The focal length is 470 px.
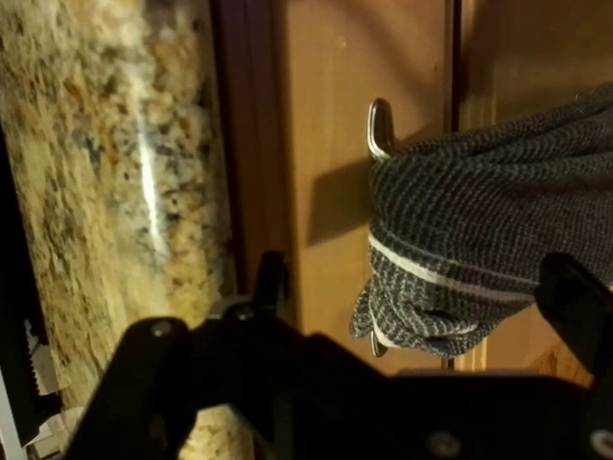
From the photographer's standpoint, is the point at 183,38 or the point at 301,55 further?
the point at 301,55

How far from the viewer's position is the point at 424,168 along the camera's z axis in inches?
7.70

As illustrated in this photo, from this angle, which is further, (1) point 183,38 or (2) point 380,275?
(2) point 380,275

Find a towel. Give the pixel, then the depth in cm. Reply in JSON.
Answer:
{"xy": [523, 204], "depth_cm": 21.7}

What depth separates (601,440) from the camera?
6.8 cm

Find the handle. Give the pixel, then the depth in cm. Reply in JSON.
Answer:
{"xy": [381, 128], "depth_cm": 21.6}

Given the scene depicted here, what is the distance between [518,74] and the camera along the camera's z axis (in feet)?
0.969

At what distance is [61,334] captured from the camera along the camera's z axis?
0.910ft

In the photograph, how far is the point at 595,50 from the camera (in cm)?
36.2

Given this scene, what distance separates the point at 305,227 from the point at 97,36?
10.3 cm

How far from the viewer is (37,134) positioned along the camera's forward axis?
0.678ft

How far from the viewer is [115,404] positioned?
8.7 centimetres

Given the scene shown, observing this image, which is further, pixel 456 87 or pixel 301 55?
pixel 456 87

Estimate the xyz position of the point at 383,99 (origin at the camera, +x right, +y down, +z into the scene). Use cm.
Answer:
(3.6, -6.0, 21.5)

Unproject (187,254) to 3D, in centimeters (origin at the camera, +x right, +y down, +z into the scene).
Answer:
(-3.5, 0.7, 14.1)

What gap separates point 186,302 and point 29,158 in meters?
0.142

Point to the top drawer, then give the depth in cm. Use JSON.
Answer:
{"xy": [331, 128], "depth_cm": 19.8}

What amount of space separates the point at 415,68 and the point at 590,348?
151 mm

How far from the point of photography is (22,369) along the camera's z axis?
313mm

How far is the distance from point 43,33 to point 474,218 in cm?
17.9

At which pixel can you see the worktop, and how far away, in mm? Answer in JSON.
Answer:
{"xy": [101, 192], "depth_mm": 149}
